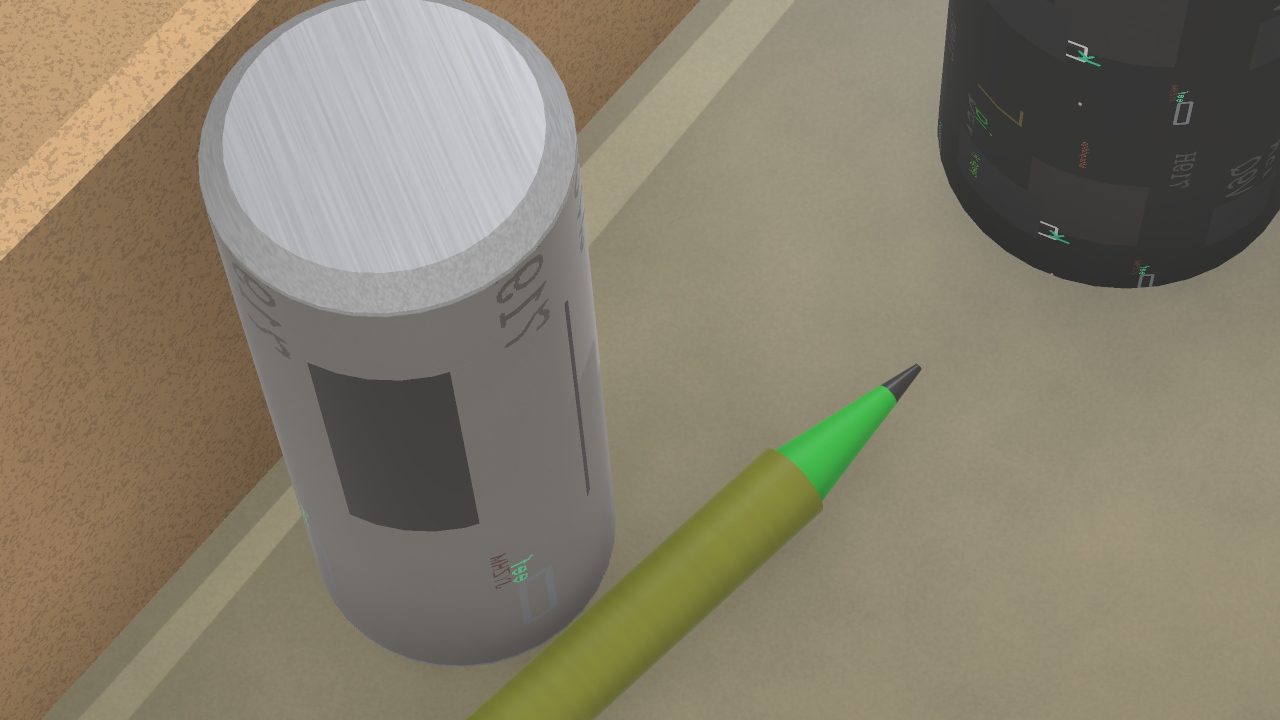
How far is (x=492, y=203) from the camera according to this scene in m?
0.420

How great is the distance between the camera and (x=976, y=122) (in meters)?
0.538

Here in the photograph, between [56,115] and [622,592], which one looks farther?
[56,115]

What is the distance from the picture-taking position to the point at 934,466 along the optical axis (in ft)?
1.796

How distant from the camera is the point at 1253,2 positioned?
1.572 feet

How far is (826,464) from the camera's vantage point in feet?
1.756

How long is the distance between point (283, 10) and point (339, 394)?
0.062 m

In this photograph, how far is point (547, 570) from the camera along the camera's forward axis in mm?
507

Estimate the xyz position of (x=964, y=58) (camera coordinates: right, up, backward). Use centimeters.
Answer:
(5.6, 5.2, -52.9)

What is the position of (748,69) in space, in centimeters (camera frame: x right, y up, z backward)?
(2.1, 5.6, -58.8)

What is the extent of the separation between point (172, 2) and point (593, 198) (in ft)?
0.306

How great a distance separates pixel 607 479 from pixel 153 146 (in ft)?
0.342

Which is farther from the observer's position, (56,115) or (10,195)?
(56,115)

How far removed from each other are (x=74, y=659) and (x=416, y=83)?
0.149m

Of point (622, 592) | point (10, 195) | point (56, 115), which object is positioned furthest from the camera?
point (56, 115)

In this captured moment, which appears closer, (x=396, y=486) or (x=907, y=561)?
(x=396, y=486)

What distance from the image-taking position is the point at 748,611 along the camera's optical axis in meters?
0.536

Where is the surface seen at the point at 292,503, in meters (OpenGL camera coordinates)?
(-0.062, -0.026, -0.549)

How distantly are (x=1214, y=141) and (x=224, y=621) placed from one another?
18.9cm

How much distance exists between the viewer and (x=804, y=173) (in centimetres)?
57.7

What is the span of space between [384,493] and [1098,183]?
0.140 metres

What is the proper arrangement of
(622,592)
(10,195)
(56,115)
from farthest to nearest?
(56,115) → (622,592) → (10,195)

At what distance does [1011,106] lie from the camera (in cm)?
52.2
